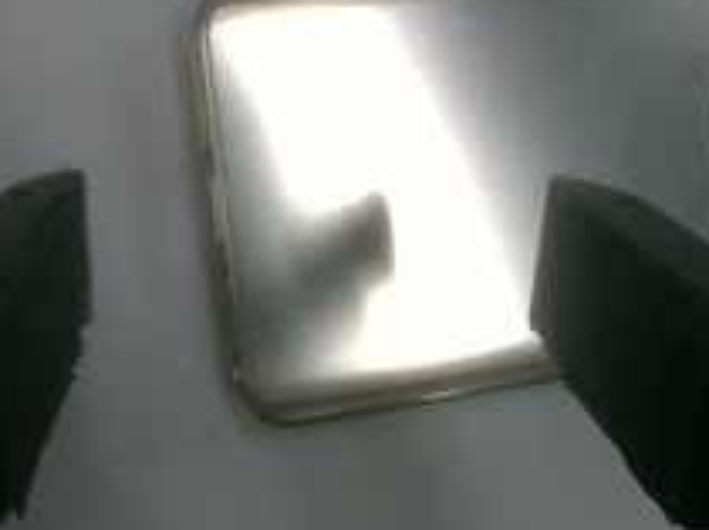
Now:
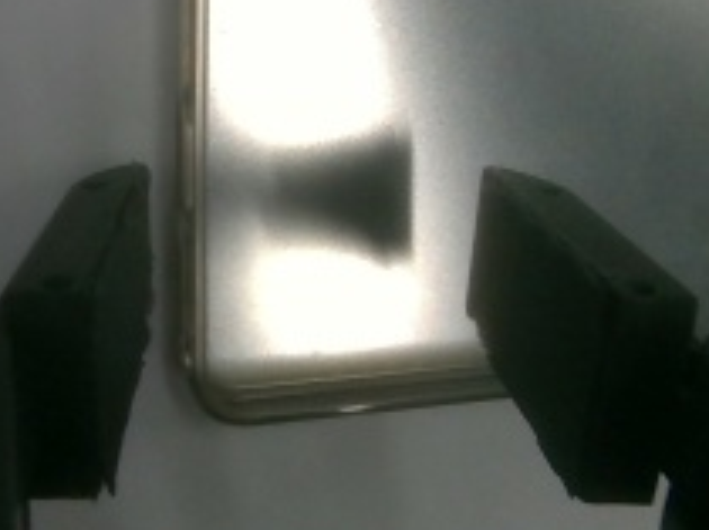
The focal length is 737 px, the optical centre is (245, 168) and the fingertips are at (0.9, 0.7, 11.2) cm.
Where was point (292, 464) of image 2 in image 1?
[345, 464]
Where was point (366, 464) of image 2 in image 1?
[407, 462]
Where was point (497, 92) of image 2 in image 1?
[475, 121]
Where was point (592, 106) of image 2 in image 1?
[561, 122]
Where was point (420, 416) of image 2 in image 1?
[457, 408]
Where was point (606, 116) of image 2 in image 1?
[575, 129]
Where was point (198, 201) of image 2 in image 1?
[227, 235]
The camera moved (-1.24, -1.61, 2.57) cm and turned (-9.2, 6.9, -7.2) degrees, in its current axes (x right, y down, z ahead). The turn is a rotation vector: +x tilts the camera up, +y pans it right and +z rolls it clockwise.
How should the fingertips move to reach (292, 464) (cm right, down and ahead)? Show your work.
Same point in image 1: (345, 464)
Lens distortion: small
With the camera's turn undone = (345, 464) rotated by (9.2, -6.9, 7.2) degrees = (224, 337)
Disparity in y = 337 - 464 = -127 px
Pixels from centre = 337 - 168 = 169 px
Depth = (focal length * move down - pixels from centre * move ahead) / disparity = (737 * (-1.61) - 169 * 2.57) / (-127) = (-1186.57 - 434.33) / (-127) = -1620.9 / (-127) = 12.8 cm
Right of the camera = (x - centre x) * depth / focal length = (292 - 245) * 12.8 / 737 = 0.8 cm
Down from the camera = (y - centre y) * depth / focal length = (464 - 168) * 12.8 / 737 = 5.1 cm
From the fingertips = (right, down, depth) - fingertips = (0.8, 5.1, 12.8) - (0.9, 0.7, 11.2) = (-0.1, 4.4, 1.6) cm
Between the fingers? no
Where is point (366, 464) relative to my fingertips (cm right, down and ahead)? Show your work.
Same point in image 1: (407, 462)
Lens distortion: small
With the camera's turn undone = (407, 462) rotated by (9.2, -6.9, 7.2) degrees = (282, 340)
Disparity in y = 340 - 464 = -124 px
Pixels from centre = 340 - 168 = 172 px
Depth = (focal length * move down - pixels from centre * move ahead) / disparity = (737 * (-1.61) - 172 * 2.57) / (-124) = (-1186.57 - 442.04) / (-124) = -1628.61 / (-124) = 13.1 cm
Right of the camera = (x - centre x) * depth / focal length = (366 - 245) * 13.1 / 737 = 2.2 cm
Down from the camera = (y - centre y) * depth / focal length = (464 - 168) * 13.1 / 737 = 5.3 cm
From the fingertips = (right, down, depth) - fingertips = (2.2, 5.3, 13.1) - (0.9, 0.7, 11.2) = (1.3, 4.6, 1.9) cm
Between the fingers? no
